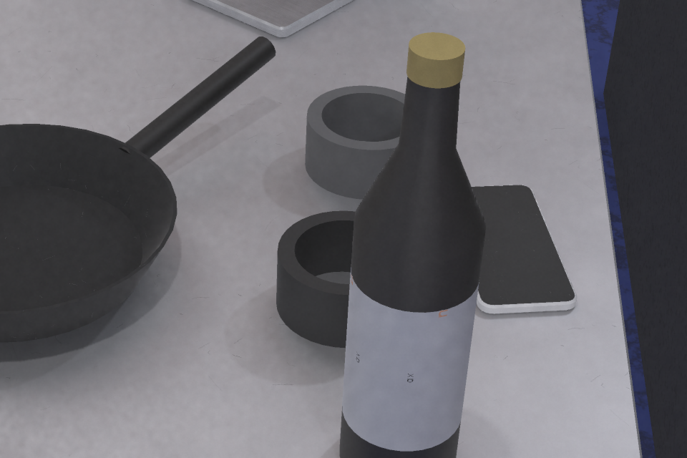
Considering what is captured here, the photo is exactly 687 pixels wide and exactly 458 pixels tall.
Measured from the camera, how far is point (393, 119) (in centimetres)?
122.2

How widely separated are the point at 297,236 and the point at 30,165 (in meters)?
0.251

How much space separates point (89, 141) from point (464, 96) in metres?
0.355

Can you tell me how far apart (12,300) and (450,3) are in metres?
0.610

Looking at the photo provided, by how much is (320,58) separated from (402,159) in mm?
577

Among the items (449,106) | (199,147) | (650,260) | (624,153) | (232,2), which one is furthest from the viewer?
(624,153)

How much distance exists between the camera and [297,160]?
1.215 meters

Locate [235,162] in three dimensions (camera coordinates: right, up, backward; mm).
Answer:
(-90, 55, -1208)

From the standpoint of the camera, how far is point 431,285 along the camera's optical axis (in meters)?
0.812

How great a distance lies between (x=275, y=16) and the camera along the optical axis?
1395 mm

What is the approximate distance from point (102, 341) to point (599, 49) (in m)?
2.311

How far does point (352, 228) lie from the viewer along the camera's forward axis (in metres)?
1.071

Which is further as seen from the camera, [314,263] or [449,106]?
[314,263]

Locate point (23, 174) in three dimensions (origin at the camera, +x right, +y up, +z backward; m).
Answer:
(-0.257, 0.044, -1.159)

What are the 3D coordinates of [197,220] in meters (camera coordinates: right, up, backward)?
(-0.115, 0.007, -1.139)

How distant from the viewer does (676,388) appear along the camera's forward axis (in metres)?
2.039

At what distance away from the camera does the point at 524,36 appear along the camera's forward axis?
1.411 meters

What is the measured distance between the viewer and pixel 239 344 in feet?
3.351

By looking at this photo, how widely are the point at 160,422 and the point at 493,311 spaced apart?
0.859ft

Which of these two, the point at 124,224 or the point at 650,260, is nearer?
the point at 124,224

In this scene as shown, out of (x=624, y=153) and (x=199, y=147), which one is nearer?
(x=199, y=147)

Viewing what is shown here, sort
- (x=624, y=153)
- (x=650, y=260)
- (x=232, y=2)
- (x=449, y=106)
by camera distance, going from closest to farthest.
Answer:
(x=449, y=106) → (x=232, y=2) → (x=650, y=260) → (x=624, y=153)

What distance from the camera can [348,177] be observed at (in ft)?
3.816
